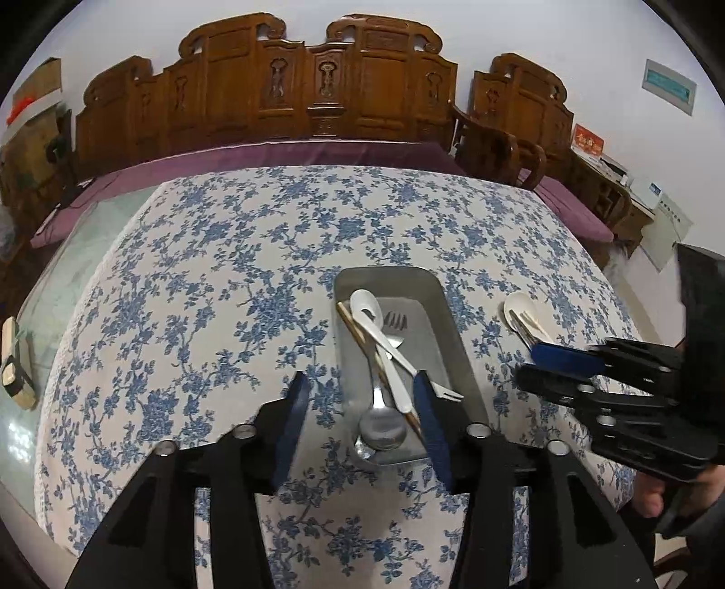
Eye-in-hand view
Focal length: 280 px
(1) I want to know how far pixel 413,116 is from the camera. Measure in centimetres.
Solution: From the viewpoint of this photo, pixel 413,116 is 104.5 cm away.
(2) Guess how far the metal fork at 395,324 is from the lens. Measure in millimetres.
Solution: From the viewpoint of this photo, the metal fork at 395,324 is 323 mm away.
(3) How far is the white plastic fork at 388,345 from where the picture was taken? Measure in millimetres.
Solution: The white plastic fork at 388,345 sits 292 mm from the camera.
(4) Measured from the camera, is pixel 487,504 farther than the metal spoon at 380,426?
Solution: no
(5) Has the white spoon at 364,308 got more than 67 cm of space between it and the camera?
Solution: no
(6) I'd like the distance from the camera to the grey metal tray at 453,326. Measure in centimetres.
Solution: From the viewpoint of this photo, the grey metal tray at 453,326 is 28.1 cm away.
